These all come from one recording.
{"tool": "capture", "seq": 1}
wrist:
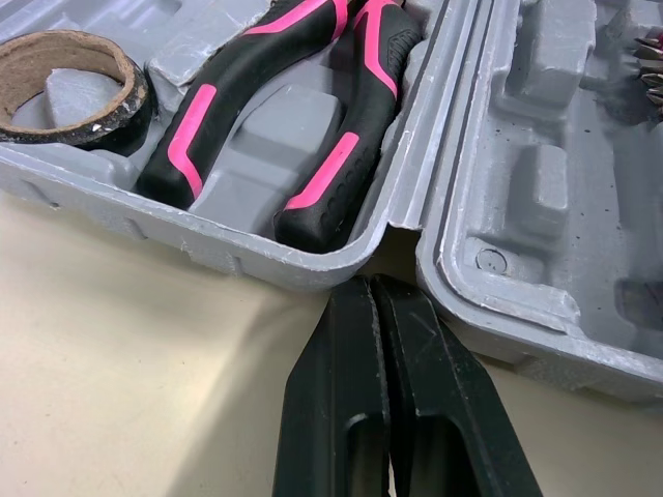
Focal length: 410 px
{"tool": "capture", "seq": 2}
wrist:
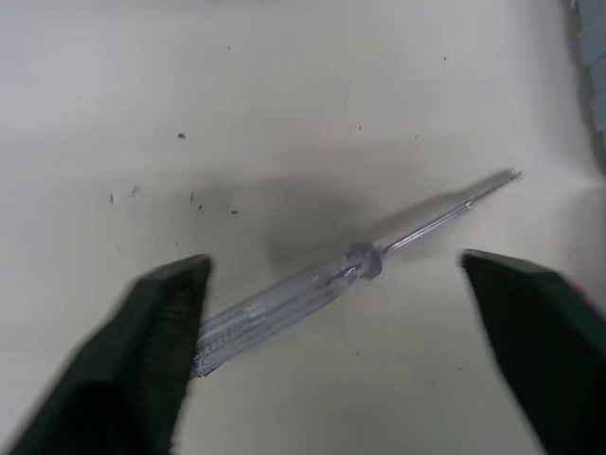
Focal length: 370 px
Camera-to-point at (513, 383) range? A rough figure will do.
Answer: About 8 cm.
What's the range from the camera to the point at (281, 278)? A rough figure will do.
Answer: About 12 cm.
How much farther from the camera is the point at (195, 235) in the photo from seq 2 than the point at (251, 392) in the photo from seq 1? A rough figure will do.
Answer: 3 cm.
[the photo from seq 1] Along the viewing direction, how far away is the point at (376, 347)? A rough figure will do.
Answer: About 6 cm.
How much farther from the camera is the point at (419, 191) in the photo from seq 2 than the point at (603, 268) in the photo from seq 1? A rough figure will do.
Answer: 3 cm.
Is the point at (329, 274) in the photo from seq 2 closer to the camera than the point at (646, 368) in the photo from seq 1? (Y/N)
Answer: N.
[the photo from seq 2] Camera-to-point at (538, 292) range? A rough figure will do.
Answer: About 7 cm.
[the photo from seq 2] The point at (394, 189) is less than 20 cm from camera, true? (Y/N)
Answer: Y.
